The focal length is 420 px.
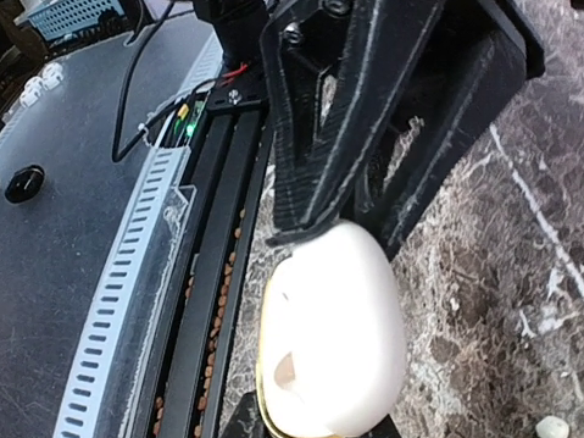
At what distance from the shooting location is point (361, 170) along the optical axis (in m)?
0.092

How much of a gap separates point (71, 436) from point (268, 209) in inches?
8.78

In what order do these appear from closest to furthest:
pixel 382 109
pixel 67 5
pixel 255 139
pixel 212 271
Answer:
1. pixel 382 109
2. pixel 212 271
3. pixel 255 139
4. pixel 67 5

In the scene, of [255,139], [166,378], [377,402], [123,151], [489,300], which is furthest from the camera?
[123,151]

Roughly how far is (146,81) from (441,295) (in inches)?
17.40

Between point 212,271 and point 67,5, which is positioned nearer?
point 212,271

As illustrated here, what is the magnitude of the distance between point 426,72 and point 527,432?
0.186 m

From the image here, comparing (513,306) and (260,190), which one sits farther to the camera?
(260,190)

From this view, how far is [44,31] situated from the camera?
2.557 feet

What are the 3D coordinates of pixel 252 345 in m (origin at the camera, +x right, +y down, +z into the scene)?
(-0.024, 0.079, 0.252)

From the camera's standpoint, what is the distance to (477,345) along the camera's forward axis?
213 mm

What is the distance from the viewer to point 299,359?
0.244ft

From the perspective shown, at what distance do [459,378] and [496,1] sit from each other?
18.6 centimetres

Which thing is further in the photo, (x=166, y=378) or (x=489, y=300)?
(x=166, y=378)

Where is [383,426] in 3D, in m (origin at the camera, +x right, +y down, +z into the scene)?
(0.018, 0.042, 0.075)

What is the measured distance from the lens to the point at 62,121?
506mm

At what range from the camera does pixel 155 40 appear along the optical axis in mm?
579

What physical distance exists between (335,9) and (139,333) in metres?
0.249

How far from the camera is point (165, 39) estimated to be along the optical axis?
56.8 centimetres

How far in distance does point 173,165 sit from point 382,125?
0.312 meters

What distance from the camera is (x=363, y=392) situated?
2.65 inches

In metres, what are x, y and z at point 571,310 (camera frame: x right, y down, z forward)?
(0.164, 0.056, 0.205)

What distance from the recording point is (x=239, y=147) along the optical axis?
36.8cm
